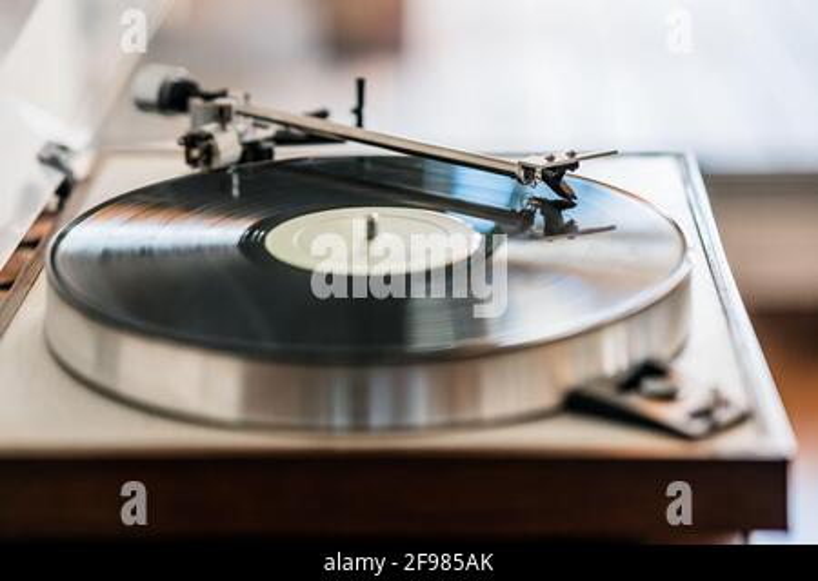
**Camera distance of the tonearm, in centimeters?**
About 130 cm

**Checking: how far is the white record label from my camera right now, in centimeters?**
About 108 cm

**What distance separates the vinyl record from the camera, in centimeters?**
About 96 cm

**Please tell me the depth of the surface at (660, 351) as seen from the camera. Give it in centimeters.**
About 102 cm

**Which is farther from the spot the photo was taken from, the surface at (268, 135) or the surface at (813, 354)?**
The surface at (813, 354)

